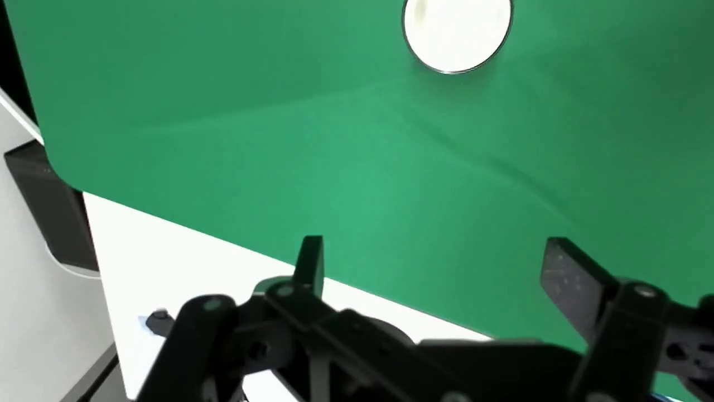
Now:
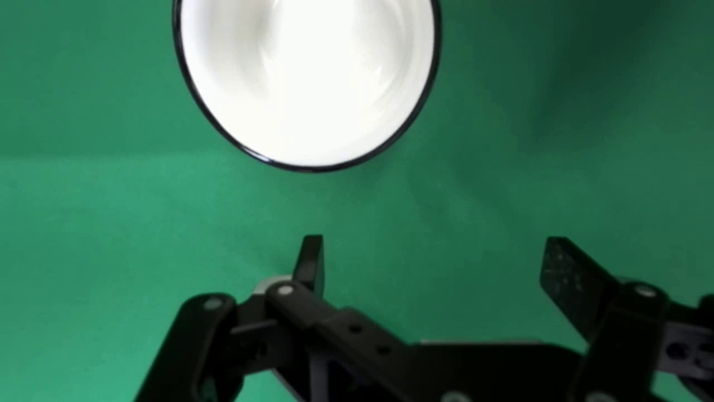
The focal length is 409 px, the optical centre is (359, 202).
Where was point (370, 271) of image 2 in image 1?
[493, 130]
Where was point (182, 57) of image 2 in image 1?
[405, 28]
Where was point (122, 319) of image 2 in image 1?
[353, 180]
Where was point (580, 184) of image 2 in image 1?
[621, 53]
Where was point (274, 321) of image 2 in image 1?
on the gripper
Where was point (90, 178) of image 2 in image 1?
[337, 100]
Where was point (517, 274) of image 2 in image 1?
[587, 118]
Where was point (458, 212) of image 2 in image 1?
[544, 84]
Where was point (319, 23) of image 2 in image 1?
out of view
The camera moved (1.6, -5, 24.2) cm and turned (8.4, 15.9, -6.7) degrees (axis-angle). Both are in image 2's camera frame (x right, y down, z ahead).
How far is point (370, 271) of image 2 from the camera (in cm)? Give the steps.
Match in image 1: (493, 130)
Lens distortion: small
With the camera's turn undone = (493, 130) rotated by (-8.4, -15.9, 6.7) degrees = (378, 202)
Disparity in y = 202 - 271 = -69 px
Pixels from centre = 202 - 202 = 0 px
Depth = (focal length × move down - pixels from centre × move ahead) / disparity = (409 × (-5) - 0 × 24.2) / (-69) = (-2045 - 0) / (-69) = -2045 / (-69) = 29.6 cm
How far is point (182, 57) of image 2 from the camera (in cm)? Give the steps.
Match in image 1: (405, 28)
Lens distortion: small
With the camera's turn undone = (405, 28) rotated by (-8.4, -15.9, 6.7) degrees = (307, 95)
Disparity in x = 307 - 182 = 125 px
Pixels from centre = 307 - 359 = -52 px
Depth = (focal length × move right - pixels from centre × move ahead) / disparity = (409 × 1.6 - (-52) × 24.2) / 125 = (654.4 - (-1258.4)) / 125 = 1912.8 / 125 = 15.3 cm
